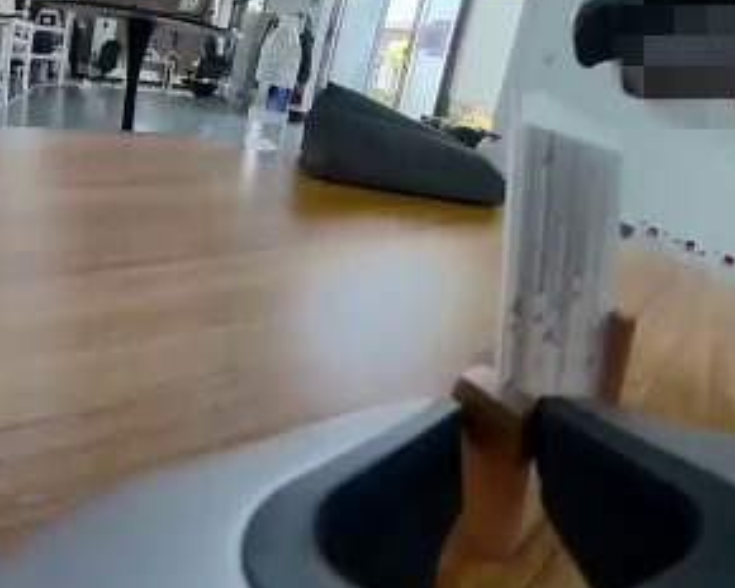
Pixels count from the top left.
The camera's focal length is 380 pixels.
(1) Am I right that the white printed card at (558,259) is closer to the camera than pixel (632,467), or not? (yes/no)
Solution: No.
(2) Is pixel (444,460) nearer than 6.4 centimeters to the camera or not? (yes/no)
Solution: No.
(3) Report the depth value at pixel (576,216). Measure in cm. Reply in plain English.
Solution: Measured from the camera, pixel (576,216) is 10.8 centimeters away.
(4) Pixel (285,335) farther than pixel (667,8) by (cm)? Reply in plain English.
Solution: In this image, pixel (285,335) is behind pixel (667,8) by roughly 14.7 centimeters.
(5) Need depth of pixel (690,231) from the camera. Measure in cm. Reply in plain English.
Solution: In this image, the depth of pixel (690,231) is roughly 177.3 centimeters.
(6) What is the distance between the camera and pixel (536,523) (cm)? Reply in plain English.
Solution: Pixel (536,523) has a depth from the camera of 14.1 centimeters.
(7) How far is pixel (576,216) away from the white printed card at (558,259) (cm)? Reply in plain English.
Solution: The Euclidean distance from pixel (576,216) to the white printed card at (558,259) measures 1.6 centimeters.
